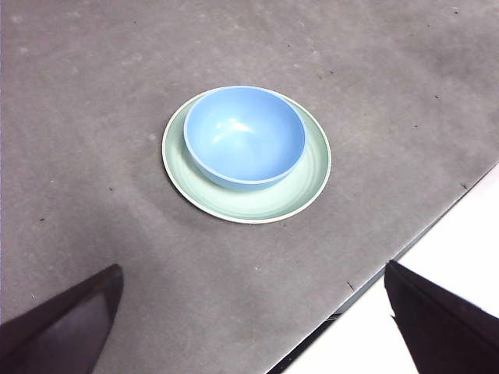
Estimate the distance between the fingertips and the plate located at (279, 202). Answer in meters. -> 0.282 m
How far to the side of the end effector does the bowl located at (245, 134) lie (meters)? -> 0.014 m left
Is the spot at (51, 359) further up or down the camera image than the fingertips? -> down
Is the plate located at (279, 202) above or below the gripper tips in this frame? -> above
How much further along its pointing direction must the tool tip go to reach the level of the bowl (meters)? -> 0.337 m
